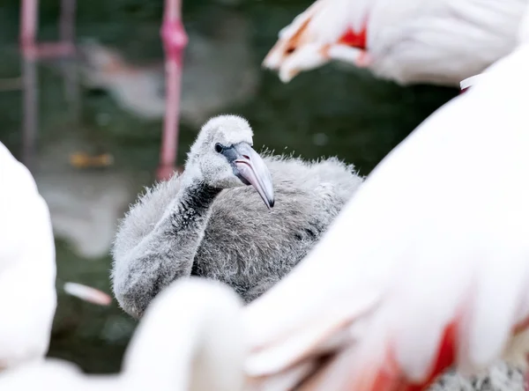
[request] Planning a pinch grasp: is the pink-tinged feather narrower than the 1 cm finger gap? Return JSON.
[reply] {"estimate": false}
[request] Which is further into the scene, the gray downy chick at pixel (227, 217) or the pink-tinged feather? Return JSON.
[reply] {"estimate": "pink-tinged feather"}
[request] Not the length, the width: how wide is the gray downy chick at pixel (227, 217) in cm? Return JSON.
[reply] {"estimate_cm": 17}
